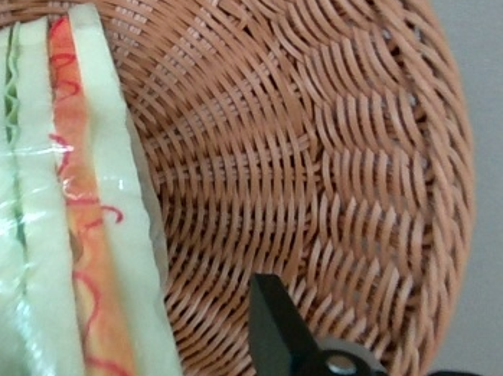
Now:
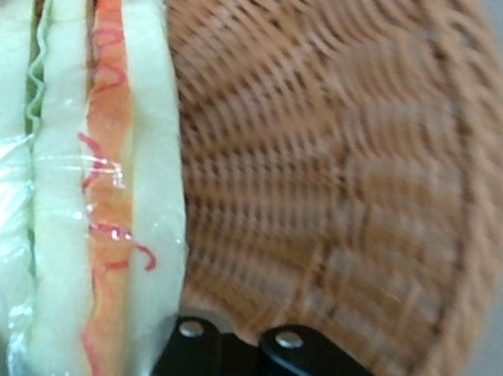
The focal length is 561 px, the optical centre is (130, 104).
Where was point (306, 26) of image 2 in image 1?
[276, 32]
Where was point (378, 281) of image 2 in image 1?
[357, 269]
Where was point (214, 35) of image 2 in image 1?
[191, 44]
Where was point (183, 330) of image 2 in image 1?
on the gripper
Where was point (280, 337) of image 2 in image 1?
on the gripper
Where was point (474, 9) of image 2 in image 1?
[423, 8]
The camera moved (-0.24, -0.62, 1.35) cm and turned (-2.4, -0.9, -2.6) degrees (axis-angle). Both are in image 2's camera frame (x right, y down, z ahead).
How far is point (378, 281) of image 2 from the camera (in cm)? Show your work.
In image 1: (357, 269)
Lens distortion: small
Corrected for the turn = (357, 269) rotated by (2.4, 0.9, 2.6) degrees = (357, 255)
Disparity in y = 255 − 281 = -26 px
Pixels from centre = 255 − 104 = 151 px
Depth = (focal length × move down − pixels from centre × move ahead) ÷ disparity = (561 × (-0.62) − 151 × 1.35) ÷ (-26) = (-347.82 − 203.85) ÷ (-26) = -551.67 ÷ (-26) = 21.2 cm
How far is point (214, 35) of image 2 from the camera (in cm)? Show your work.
In image 1: (191, 44)
Lens distortion: small
Corrected for the turn = (191, 44) rotated by (2.4, 0.9, 2.6) degrees = (203, 23)
Disparity in y = 23 − 35 = -12 px
Pixels from centre = 23 − 104 = -81 px
Depth = (focal length × move down − pixels from centre × move ahead) ÷ disparity = (561 × (-0.62) − (-81) × 1.35) ÷ (-12) = (-347.82 − (-109.35)) ÷ (-12) = -238.47 ÷ (-12) = 19.9 cm
